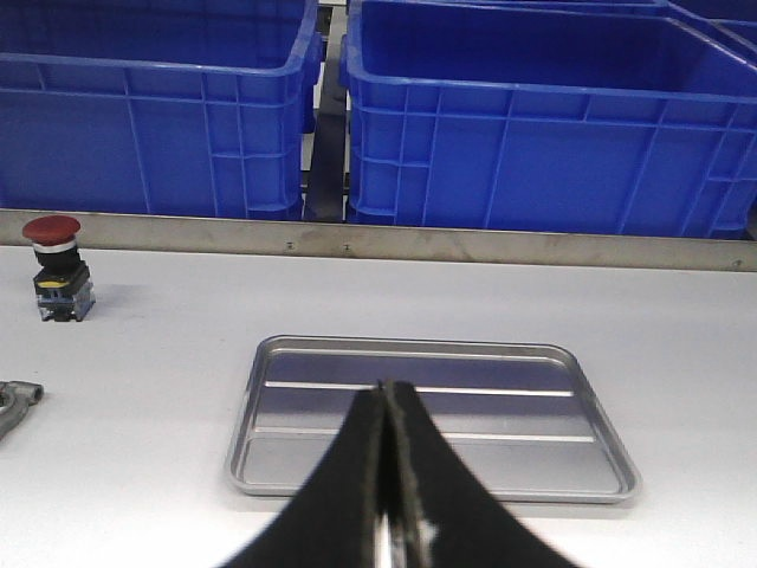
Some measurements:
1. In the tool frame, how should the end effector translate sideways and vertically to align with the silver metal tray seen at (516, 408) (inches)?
right 3.6, then down 6.1
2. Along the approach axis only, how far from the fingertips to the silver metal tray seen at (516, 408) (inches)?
9.5
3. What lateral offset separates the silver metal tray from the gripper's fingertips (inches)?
right 3.6
